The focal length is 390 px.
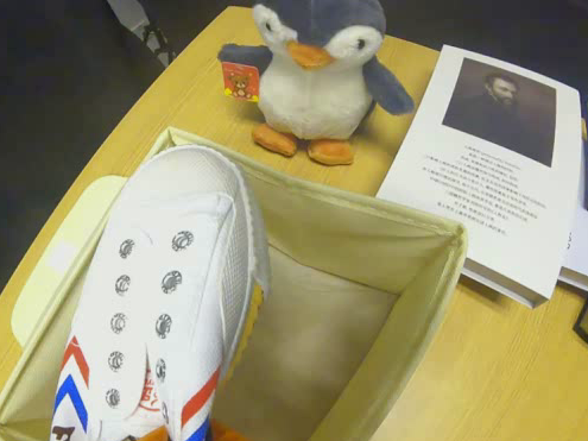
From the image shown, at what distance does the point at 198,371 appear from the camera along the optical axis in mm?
110

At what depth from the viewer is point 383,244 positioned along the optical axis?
24.2 centimetres

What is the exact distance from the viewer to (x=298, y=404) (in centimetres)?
30.2

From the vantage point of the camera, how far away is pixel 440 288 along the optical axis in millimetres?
192

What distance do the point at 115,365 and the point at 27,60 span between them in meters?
0.77

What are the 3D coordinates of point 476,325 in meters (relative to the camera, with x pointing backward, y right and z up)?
(-0.328, 0.178, -0.102)

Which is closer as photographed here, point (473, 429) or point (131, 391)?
point (131, 391)

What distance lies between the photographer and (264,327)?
1.112ft

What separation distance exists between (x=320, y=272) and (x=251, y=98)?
21.3 cm

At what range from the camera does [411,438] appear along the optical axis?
0.29 metres

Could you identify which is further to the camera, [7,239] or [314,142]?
[7,239]

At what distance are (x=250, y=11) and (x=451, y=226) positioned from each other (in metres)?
0.60

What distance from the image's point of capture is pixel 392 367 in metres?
0.19

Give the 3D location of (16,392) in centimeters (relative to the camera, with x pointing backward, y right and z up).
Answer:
(-17.3, -16.8, -12.1)

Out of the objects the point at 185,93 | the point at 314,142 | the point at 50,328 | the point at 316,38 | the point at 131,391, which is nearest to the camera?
the point at 131,391

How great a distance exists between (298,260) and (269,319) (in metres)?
0.07

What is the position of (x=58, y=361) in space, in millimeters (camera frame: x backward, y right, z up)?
(-196, -145, -101)

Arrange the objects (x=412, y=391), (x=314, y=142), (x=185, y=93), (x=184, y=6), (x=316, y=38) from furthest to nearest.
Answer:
(x=184, y=6)
(x=185, y=93)
(x=314, y=142)
(x=412, y=391)
(x=316, y=38)

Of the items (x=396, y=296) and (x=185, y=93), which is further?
(x=185, y=93)

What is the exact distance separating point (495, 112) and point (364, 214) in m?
0.24

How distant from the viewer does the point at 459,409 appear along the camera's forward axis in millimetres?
294

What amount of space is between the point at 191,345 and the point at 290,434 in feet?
0.80

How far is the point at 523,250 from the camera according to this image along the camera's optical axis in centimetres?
26.7
